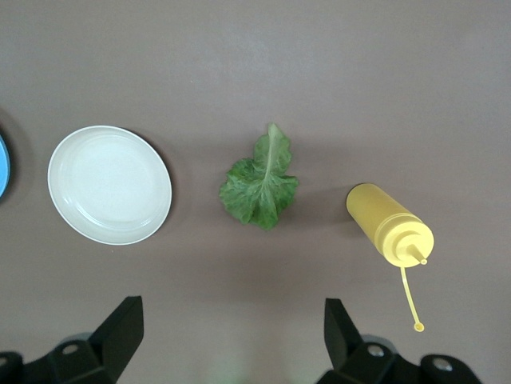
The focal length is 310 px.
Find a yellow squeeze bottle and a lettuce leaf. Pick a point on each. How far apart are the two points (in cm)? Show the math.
Yellow squeeze bottle: pixel (389, 224), depth: about 36.8 cm
Lettuce leaf: pixel (260, 182), depth: about 49.5 cm
Gap across the image: about 16.2 cm
Depth gap = 49.5 - 36.8 = 12.7 cm
Straight-line distance = sqrt(gap across the image^2 + depth gap^2) = sqrt(16.2^2 + 12.7^2) = 20.6 cm
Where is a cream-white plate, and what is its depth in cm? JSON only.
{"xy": [110, 183], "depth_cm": 51.1}
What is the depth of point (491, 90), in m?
0.470
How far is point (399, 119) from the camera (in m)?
0.483
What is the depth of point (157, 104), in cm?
47.9
